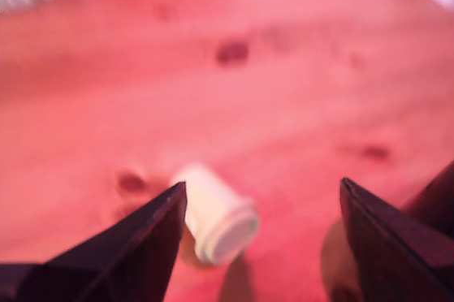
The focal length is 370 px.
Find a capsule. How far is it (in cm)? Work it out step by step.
Location: (216, 216)
Edges: (202, 163), (236, 258)
Apparent size = sqrt((236 - 202)**2 + (258 - 163)**2) = 101 px
Real size ~ 4.7 cm
Distance from the camera = focal length * real size / apparent size = 370 * 4.7 / 101 = 17.2 cm
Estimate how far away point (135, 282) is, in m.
0.09
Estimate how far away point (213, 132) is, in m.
0.23
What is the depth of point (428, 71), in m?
0.32
